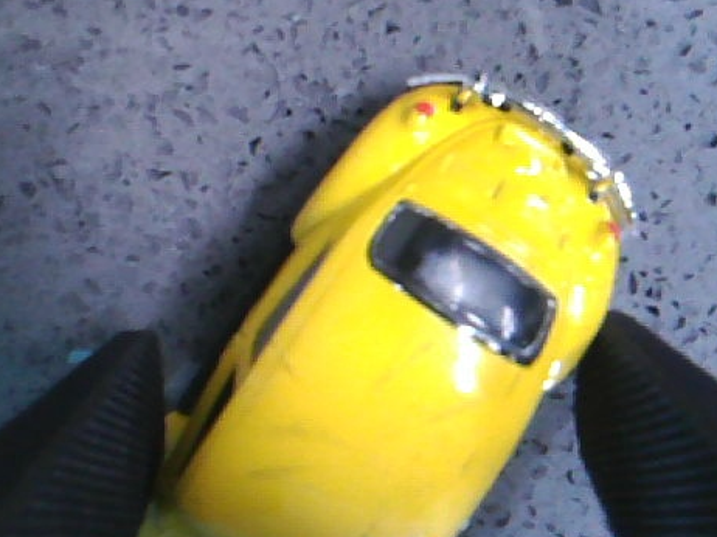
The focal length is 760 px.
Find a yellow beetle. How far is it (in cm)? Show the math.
Location: (441, 291)
Opposite edges: (264, 295), (509, 453)
Size in the image = √((509 − 264)² + (453 − 295)²) = 292 px
Real size ≈ 4.0 cm
Depth = focal length × real size ÷ size in the image = 760 × 4.0 ÷ 292 = 10.4 cm
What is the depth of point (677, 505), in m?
0.083
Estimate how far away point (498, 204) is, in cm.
10.3
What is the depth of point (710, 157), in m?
0.124
